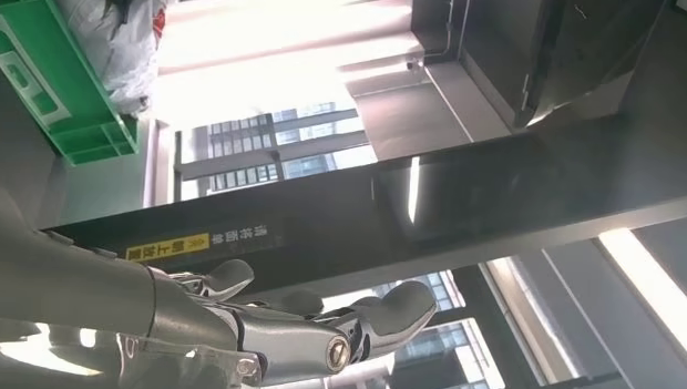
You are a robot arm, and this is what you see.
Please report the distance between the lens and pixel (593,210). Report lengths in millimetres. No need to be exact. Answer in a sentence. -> That's 538mm.
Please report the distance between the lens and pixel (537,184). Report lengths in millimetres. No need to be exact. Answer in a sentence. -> That's 563mm.
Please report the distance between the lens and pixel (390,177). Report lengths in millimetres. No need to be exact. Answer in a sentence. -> That's 575mm.
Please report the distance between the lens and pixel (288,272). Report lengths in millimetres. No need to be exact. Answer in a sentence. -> That's 499mm.
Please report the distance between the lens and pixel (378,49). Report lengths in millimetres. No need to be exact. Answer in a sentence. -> That's 4534mm.
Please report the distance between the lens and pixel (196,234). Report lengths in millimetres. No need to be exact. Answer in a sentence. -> That's 536mm.
